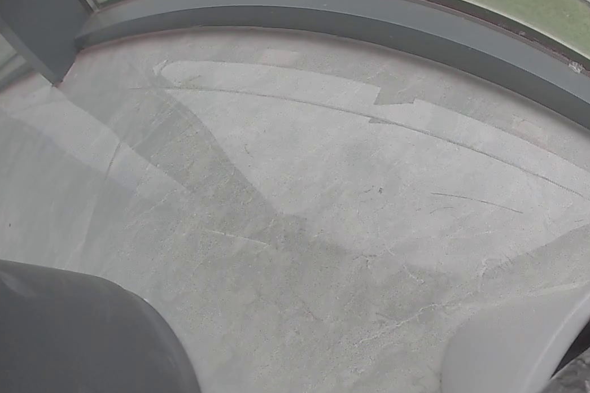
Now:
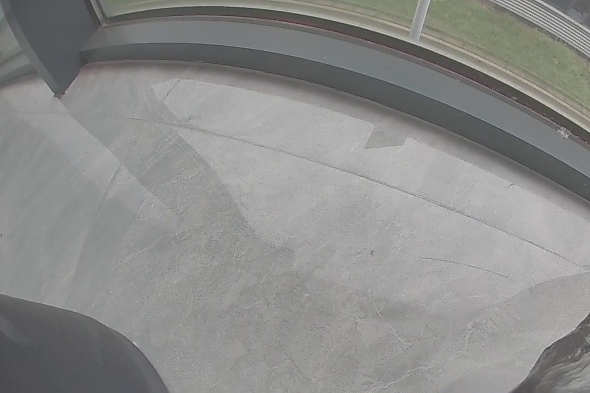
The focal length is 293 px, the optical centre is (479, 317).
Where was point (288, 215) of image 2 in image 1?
[294, 159]
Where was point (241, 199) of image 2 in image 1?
[246, 147]
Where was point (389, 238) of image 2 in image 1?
[398, 175]
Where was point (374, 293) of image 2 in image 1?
[384, 230]
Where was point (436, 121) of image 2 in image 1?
[442, 59]
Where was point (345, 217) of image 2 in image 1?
[351, 156]
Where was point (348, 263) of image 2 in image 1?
[357, 202]
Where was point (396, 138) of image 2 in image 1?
[401, 78]
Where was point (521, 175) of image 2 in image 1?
[533, 111]
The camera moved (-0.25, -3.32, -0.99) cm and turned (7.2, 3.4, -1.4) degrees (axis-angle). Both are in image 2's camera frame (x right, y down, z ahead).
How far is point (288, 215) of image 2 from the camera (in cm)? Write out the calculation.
Same point in image 1: (294, 159)
Lens distortion: too large to triangulate
Estimated depth ≈ 30.0 cm
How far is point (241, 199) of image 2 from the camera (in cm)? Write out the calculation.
Same point in image 1: (246, 147)
Lens distortion: too large to triangulate
Estimated depth ≈ 27.9 cm
